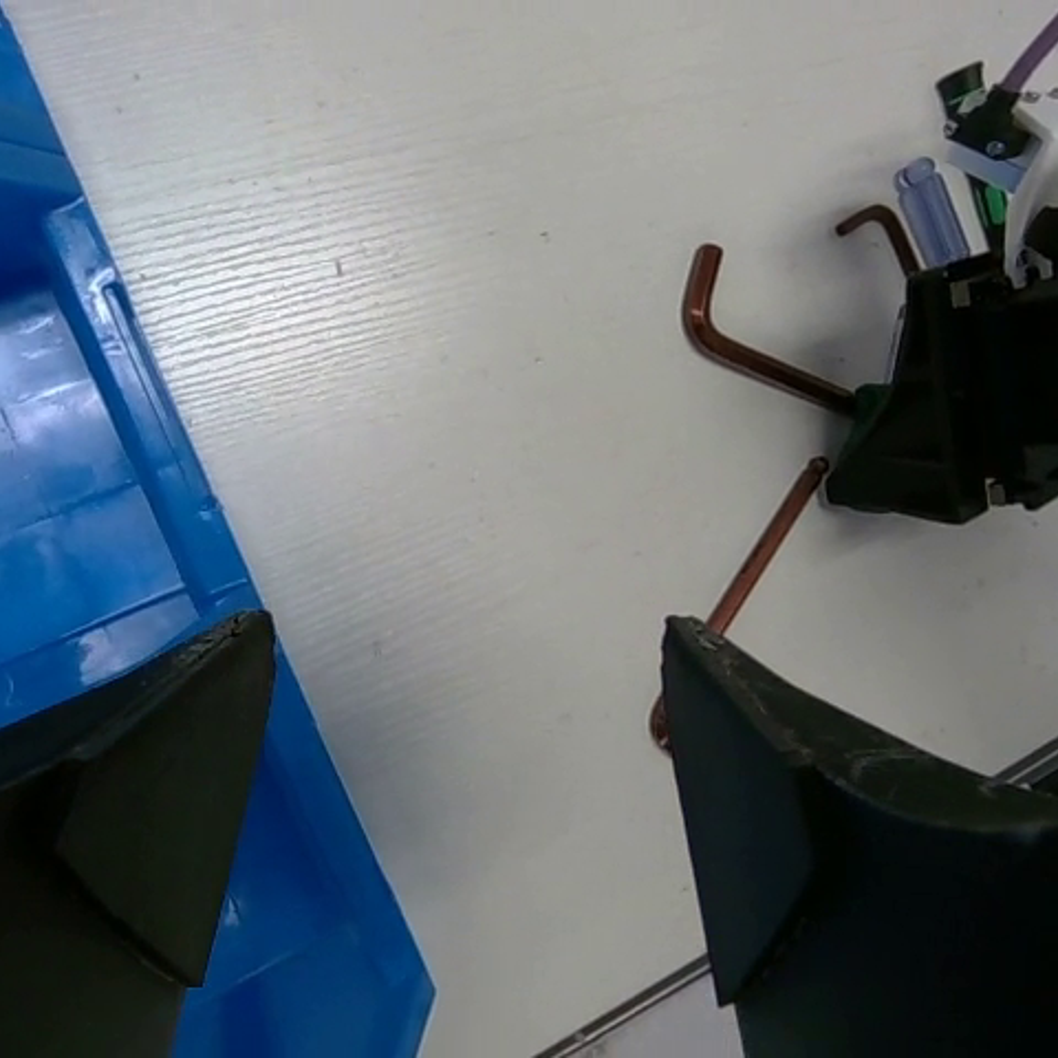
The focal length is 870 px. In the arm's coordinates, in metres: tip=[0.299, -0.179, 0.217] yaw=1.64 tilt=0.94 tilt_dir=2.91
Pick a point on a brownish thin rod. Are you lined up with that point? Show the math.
Brownish thin rod: pixel (704, 336)
Spot straight below the gripper: (291, 578)
Gap right in the image ≈ 0.182 m
Gap up in the image ≈ 0.108 m
Image right, in the arm's axes = (cos(yaw), sin(yaw)) = (cos(1.64), sin(1.64)) = (-0.069, 0.998)
Image up, in the arm's axes = (-sin(yaw), cos(yaw)) = (-0.998, -0.069)
Move = gap right · image right + gap up · image up = 0.182 · (-0.069, 0.998) + 0.108 · (-0.998, -0.069) = (-0.120, 0.174) m
Goal = tip + move = (0.299, -0.179) + (-0.120, 0.174) = (0.179, -0.005) m
Length of the move = √((-0.120)² + 0.174²) = 0.211 m
Lined up (within 0.02 m)? 0.211 ≥ 0.02, so no
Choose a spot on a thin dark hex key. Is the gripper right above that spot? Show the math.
Thin dark hex key: pixel (876, 214)
Spot straight below the gripper: (291, 578)
Gap right in the image ≈ 0.281 m
Gap up in the image ≈ 0.177 m
Image right, in the arm's axes = (cos(yaw), sin(yaw)) = (cos(1.64), sin(1.64)) = (-0.069, 0.998)
Image up, in the arm's axes = (-sin(yaw), cos(yaw)) = (-0.998, -0.069)
Move = gap right · image right + gap up · image up = 0.281 · (-0.069, 0.998) + 0.177 · (-0.998, -0.069) = (-0.196, 0.268) m
Goal = tip + move = (0.299, -0.179) + (-0.196, 0.268) = (0.103, 0.089) m
Length of the move = √((-0.196)² + 0.268²) = 0.332 m
Lined up (within 0.02 m)? 0.332 ≥ 0.02, so no
